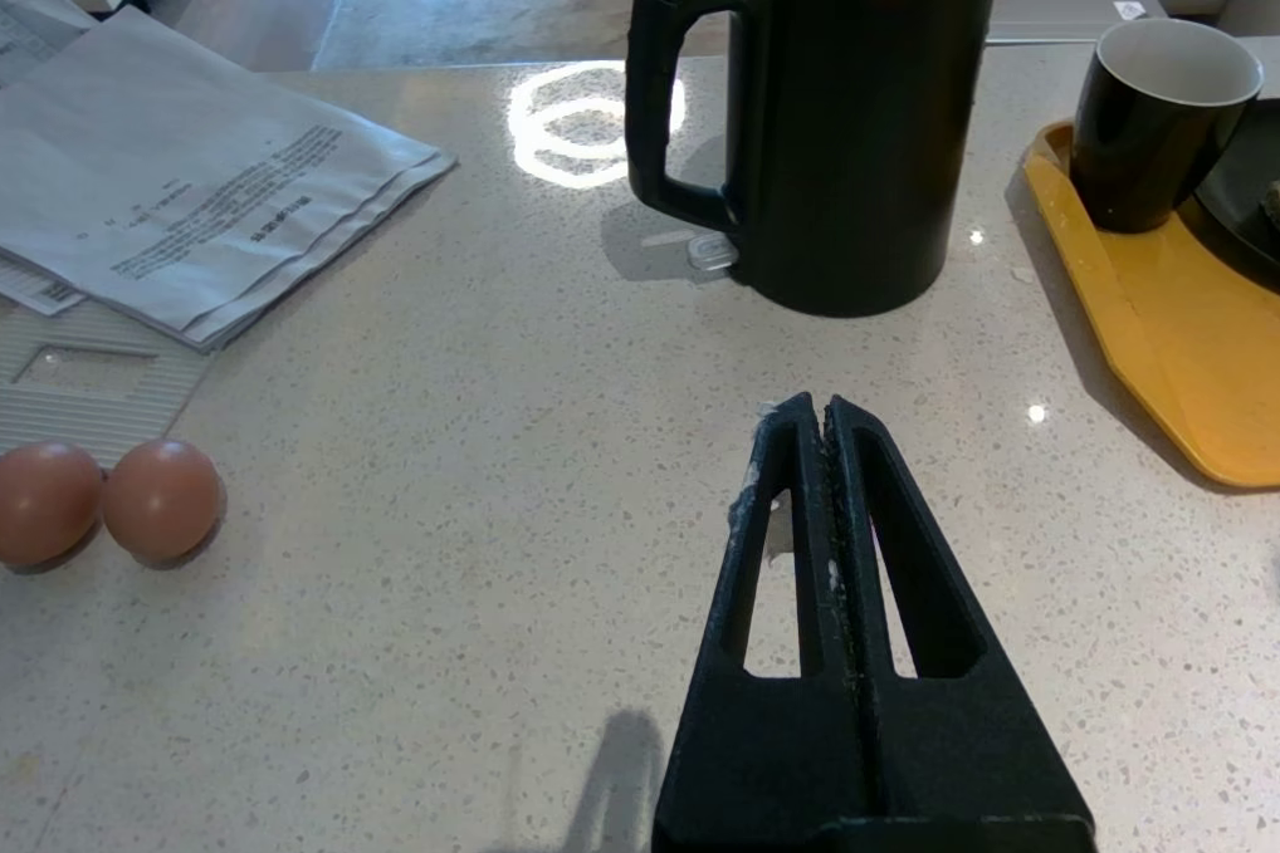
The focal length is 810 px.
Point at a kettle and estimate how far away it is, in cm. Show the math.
Position in the image: (845, 138)
Endpoints: (628, 158), (962, 158)
Apparent size = 962 - 628 = 334 px
Physical size ≈ 17.0 cm
Distance from the camera = focal length · physical size / apparent size = 810 · 17.0 / 334 = 41.2 cm
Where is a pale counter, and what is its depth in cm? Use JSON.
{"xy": [443, 528], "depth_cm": 38.9}
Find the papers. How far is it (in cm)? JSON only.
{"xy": [177, 187], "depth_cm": 52.7}
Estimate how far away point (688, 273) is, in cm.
49.0
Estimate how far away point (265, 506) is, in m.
0.40
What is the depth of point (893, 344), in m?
0.46
